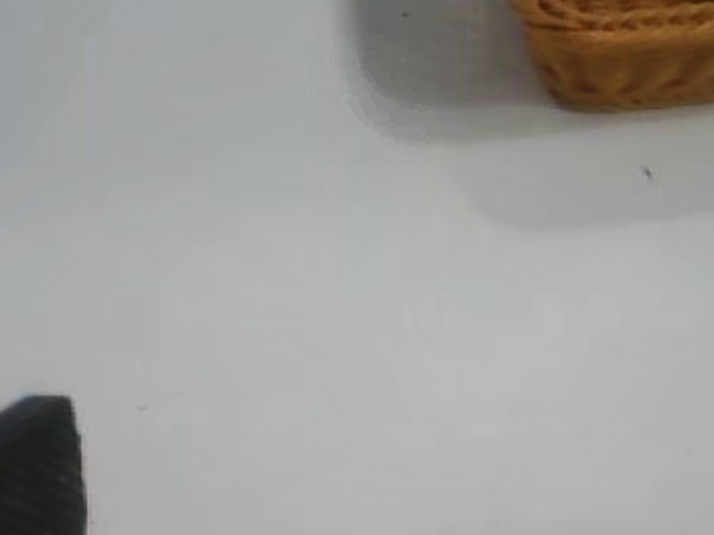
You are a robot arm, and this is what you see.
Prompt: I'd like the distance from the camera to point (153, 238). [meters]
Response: Point (153, 238) sits about 0.408 m away.

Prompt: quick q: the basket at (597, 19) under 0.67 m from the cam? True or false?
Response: True.

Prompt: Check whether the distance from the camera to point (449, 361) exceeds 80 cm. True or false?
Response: False.

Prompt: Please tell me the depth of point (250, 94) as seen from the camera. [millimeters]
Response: Around 447 mm.

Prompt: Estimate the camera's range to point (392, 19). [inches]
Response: That's 18.5 in.

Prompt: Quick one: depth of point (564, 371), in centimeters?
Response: Close to 36.5 cm.

